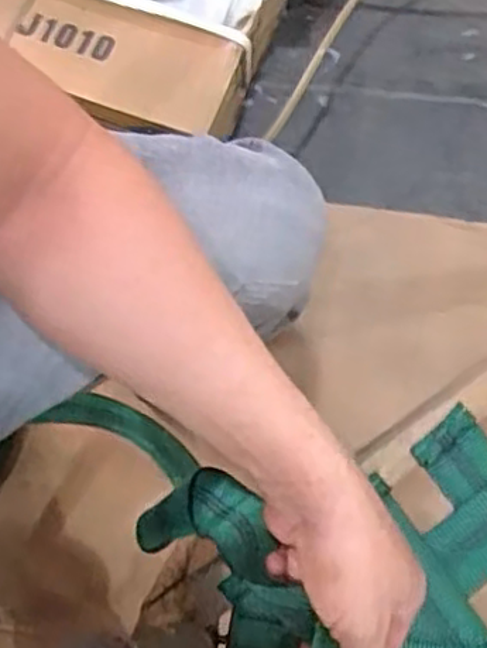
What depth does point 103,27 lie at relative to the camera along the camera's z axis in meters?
0.91

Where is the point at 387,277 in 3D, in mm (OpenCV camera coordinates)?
(175, -60, 1003)

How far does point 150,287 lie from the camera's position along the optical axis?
409 millimetres

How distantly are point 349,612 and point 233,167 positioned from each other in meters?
0.26

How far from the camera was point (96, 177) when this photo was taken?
395mm

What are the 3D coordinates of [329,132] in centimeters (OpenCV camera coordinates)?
(11.2, -25.2, 104.2)

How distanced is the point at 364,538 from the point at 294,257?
161 mm

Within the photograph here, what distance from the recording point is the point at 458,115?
3.385ft

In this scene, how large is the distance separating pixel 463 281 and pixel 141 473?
1.475ft

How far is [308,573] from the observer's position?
467 mm

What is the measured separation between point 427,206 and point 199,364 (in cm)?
67.3

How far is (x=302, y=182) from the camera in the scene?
0.52m

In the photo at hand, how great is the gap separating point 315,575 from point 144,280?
18.5cm

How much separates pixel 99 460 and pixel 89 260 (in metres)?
0.65

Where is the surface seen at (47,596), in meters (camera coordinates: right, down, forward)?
(-0.222, 0.300, 0.978)

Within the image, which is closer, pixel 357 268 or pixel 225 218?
pixel 225 218

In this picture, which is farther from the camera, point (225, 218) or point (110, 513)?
point (110, 513)

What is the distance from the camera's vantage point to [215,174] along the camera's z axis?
491 millimetres

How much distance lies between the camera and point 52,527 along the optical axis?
99.9cm

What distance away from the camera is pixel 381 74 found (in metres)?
1.04
